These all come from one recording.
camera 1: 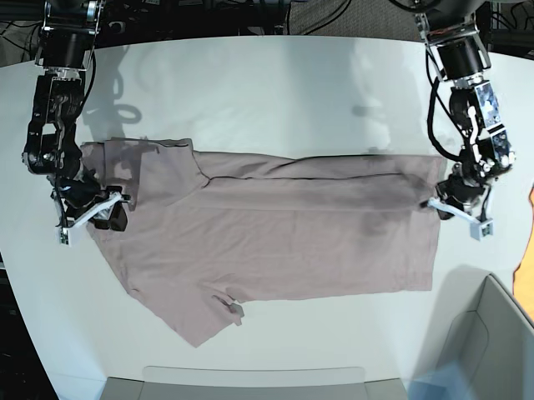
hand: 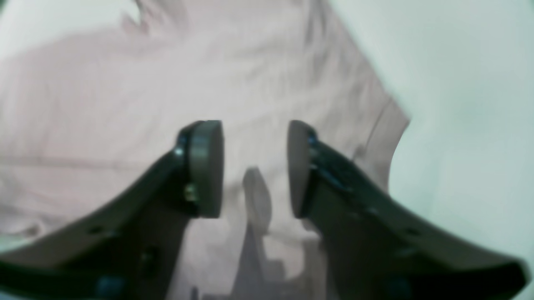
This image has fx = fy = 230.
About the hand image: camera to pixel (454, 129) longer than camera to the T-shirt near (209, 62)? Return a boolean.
False
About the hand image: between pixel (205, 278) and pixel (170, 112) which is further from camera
pixel (170, 112)
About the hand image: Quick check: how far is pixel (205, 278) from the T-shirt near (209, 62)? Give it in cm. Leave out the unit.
18.8
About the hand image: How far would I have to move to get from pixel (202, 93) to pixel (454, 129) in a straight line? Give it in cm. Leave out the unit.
20.2
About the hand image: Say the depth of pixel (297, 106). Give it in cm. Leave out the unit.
18.9
